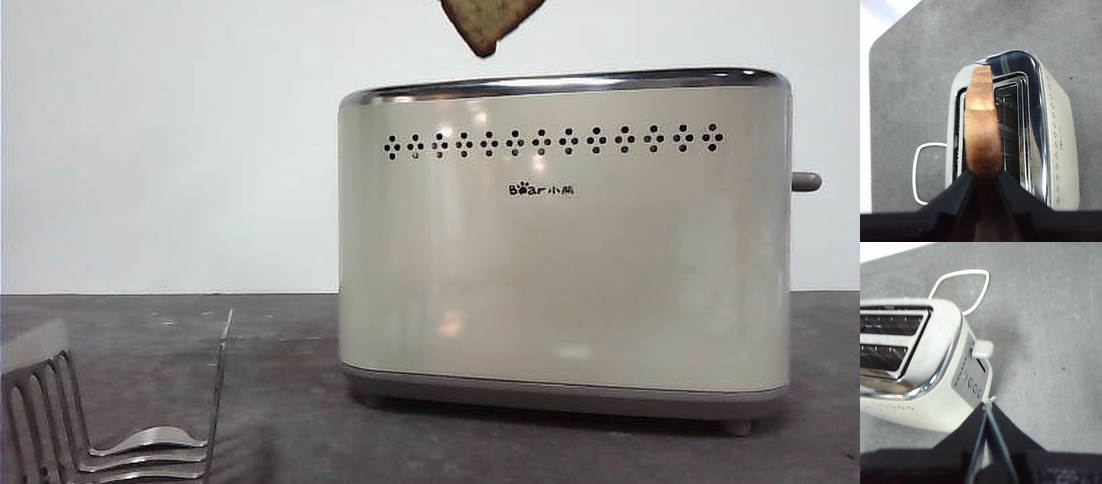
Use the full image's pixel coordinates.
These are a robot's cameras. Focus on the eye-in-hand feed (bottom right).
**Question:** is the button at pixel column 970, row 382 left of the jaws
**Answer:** Yes.

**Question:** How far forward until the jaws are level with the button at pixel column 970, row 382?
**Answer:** The button at pixel column 970, row 382: 17.6 cm.

